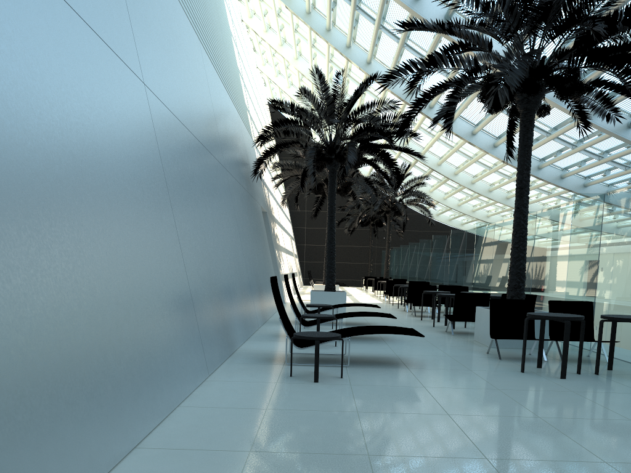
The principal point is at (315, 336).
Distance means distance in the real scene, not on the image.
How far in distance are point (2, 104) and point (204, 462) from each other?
2356 mm

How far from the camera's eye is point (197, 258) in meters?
6.76

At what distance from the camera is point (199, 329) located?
616 centimetres

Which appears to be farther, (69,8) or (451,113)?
(451,113)

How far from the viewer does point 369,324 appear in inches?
501

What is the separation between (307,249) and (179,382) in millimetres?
35275

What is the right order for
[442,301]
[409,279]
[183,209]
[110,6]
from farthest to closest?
[409,279] > [442,301] > [183,209] > [110,6]

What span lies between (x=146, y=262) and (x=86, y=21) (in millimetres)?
1991

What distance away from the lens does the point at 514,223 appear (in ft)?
31.5

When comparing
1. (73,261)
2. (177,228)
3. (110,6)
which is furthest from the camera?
(177,228)

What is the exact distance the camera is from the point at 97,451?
125 inches

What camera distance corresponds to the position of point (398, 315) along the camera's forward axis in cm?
1565

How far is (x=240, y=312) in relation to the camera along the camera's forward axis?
9254 mm

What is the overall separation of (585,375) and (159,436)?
18.0 ft

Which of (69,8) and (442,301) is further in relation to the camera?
(442,301)

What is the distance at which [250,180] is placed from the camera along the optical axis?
1528cm

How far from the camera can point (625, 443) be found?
4146 millimetres

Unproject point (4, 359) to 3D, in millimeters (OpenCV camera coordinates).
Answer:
(-1427, 105, 2460)

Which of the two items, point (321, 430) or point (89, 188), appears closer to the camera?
point (89, 188)

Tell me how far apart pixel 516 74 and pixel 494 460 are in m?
6.32

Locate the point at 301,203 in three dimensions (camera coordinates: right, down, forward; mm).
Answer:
(-1058, -9710, 39241)

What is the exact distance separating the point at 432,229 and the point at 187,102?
33306mm

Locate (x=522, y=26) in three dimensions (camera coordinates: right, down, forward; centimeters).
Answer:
(355, -532, 923)
